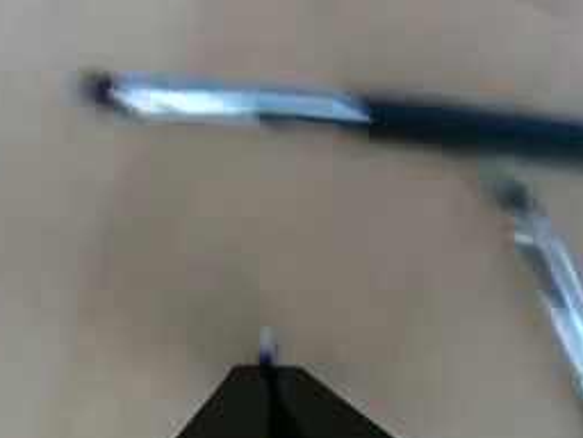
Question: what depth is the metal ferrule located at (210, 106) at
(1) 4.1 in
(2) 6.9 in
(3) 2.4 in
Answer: 1

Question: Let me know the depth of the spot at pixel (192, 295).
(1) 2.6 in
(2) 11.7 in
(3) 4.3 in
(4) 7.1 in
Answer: 3

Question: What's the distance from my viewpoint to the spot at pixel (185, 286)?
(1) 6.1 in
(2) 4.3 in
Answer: 2

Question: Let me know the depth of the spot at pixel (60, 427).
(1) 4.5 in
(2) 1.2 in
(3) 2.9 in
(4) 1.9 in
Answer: 1

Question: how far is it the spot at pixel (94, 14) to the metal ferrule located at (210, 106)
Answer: 0.8 in

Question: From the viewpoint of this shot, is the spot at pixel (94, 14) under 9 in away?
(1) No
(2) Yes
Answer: 2

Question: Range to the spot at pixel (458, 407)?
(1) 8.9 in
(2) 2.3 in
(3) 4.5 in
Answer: 3

